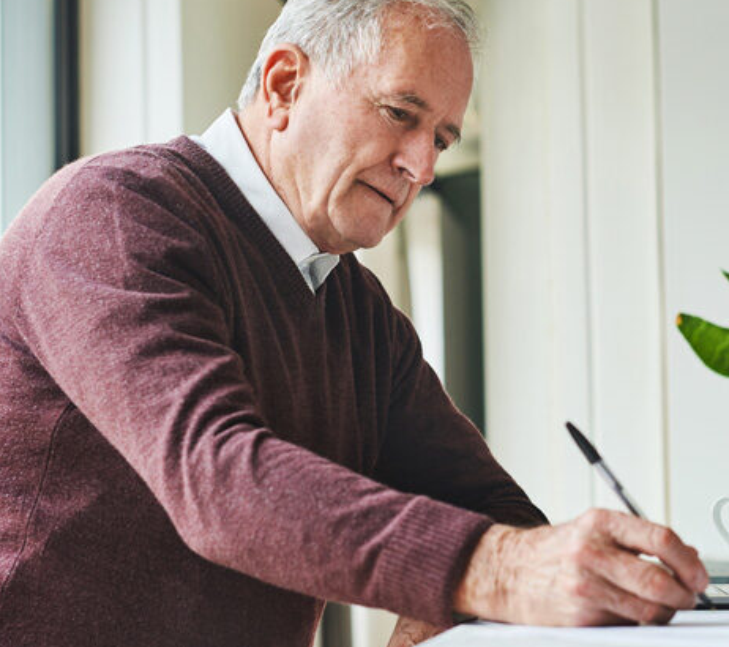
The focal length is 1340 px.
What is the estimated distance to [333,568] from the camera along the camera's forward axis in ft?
2.89

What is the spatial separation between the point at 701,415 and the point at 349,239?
1.63 meters

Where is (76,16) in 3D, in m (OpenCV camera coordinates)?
(-0.72, -0.76, 3.41)

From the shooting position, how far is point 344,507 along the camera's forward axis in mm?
888

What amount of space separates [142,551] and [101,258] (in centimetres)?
27

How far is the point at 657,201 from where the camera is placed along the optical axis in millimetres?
3059

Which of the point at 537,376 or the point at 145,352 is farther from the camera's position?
the point at 537,376

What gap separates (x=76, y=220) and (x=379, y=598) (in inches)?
18.7

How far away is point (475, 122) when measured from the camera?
6430 mm

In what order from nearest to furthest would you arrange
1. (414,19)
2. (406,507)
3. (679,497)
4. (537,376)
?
1. (406,507)
2. (414,19)
3. (679,497)
4. (537,376)

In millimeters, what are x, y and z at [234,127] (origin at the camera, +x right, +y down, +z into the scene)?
(-148, -224, 1549)

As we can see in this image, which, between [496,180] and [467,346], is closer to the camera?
[496,180]

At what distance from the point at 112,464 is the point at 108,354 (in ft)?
0.68

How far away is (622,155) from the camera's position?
315 centimetres

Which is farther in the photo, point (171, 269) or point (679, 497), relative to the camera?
point (679, 497)

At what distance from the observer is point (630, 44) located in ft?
10.4

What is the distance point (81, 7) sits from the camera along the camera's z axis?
3407 mm

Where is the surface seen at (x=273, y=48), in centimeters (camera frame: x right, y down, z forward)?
(-10, -31, 153)

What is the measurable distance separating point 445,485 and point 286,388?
0.75 ft

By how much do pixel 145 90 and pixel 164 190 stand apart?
2.17m

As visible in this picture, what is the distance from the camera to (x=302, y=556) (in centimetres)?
89

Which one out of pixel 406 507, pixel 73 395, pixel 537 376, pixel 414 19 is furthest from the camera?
pixel 537 376

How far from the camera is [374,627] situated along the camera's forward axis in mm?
4956
